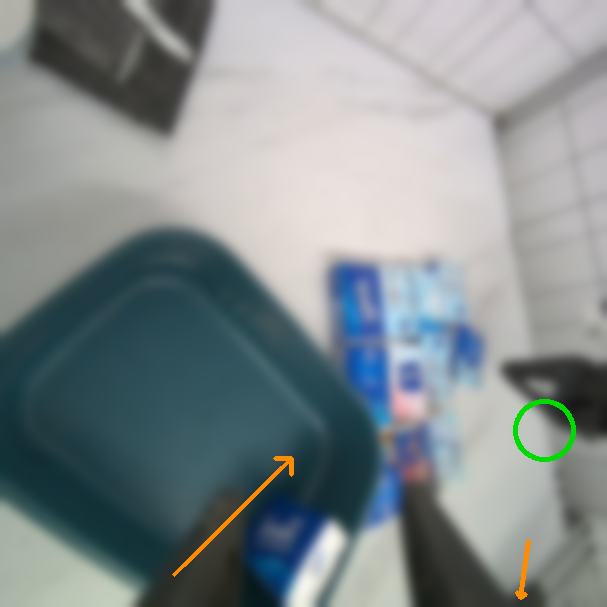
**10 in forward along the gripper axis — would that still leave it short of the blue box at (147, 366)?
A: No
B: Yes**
A: No

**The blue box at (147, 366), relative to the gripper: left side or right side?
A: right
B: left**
B: left

